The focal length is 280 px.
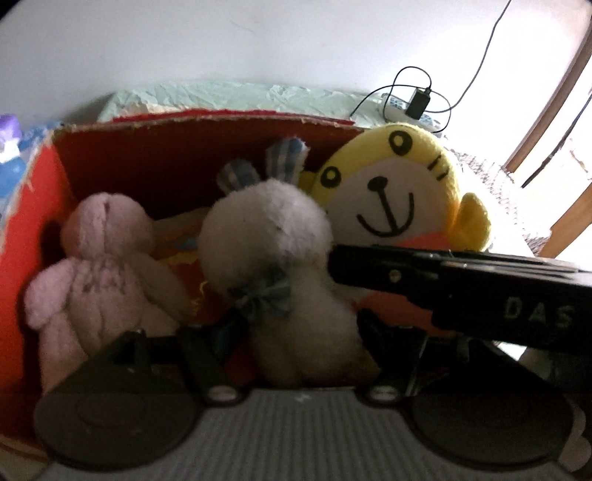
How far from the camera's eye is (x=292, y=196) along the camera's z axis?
0.13 meters

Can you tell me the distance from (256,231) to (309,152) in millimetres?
116

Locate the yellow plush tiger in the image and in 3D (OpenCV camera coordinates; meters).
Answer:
(393, 197), at (0.051, -0.030, 0.156)

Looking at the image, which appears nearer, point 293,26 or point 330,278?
point 330,278

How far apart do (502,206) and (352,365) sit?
0.99 m

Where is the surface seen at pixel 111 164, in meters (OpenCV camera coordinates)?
(-0.140, -0.060, 0.158)

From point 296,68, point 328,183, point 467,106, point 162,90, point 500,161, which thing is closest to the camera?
point 328,183

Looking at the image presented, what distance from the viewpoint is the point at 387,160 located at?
160 millimetres

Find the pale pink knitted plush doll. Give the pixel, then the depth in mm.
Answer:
[96,259], 117 mm

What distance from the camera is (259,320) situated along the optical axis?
13.0cm

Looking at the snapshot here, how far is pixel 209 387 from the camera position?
62 millimetres

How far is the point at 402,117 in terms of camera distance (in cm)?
54.6

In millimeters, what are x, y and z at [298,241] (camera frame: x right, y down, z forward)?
(-3, -3, 121)

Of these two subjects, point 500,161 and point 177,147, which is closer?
point 177,147

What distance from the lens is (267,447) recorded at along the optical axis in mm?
44

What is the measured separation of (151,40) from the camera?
34.3cm

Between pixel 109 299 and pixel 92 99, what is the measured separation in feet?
1.76

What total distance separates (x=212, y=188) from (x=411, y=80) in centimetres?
67.9

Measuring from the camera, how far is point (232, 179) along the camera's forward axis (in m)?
0.19
